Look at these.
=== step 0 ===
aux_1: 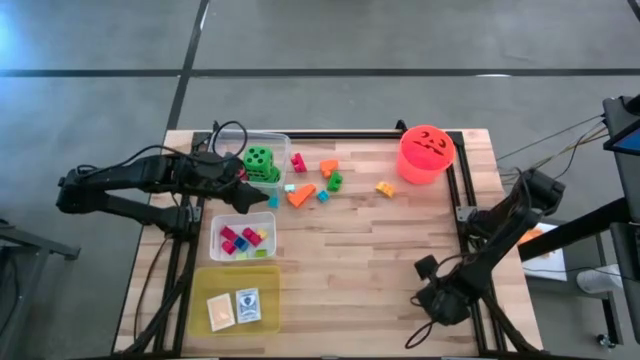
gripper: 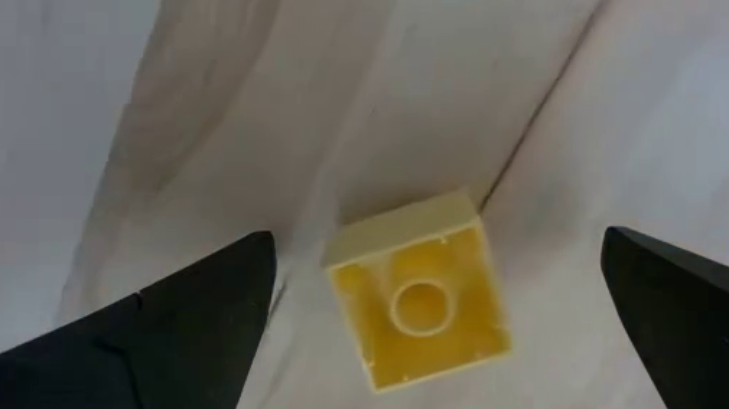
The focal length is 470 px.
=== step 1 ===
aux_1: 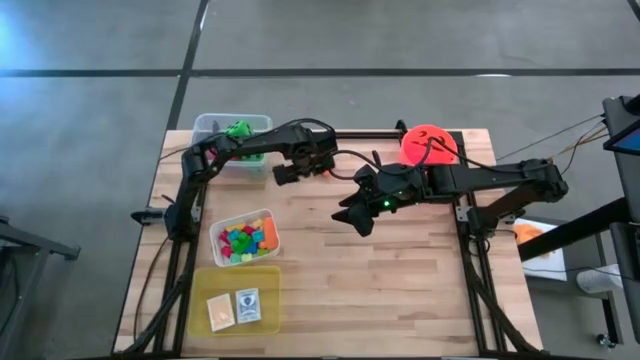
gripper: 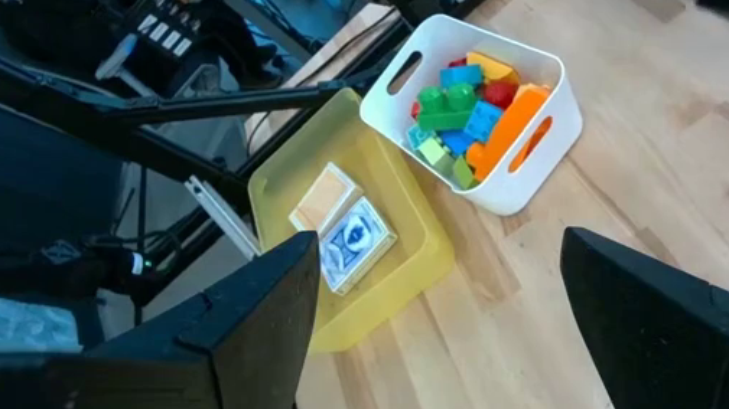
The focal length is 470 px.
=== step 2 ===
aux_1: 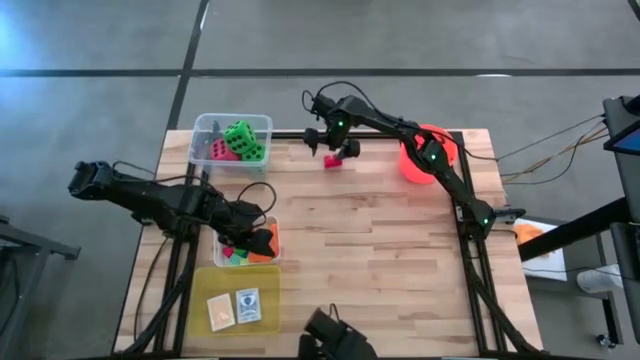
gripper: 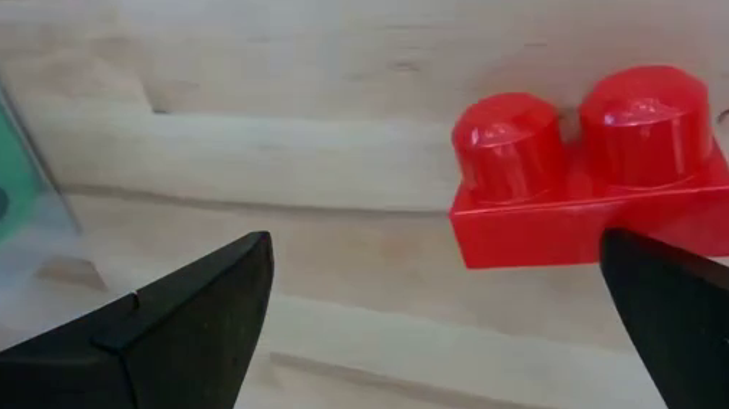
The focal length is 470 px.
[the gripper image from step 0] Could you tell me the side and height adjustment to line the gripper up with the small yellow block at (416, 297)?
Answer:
Adjust 0.3 inches to the left and 0.0 inches down.
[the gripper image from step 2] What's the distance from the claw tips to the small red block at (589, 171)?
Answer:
Around 1.6 inches to the small red block at (589, 171).
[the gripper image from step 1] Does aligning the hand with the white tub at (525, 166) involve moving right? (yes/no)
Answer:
yes
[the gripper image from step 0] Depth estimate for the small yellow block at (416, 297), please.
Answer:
It's 3.7 inches away.
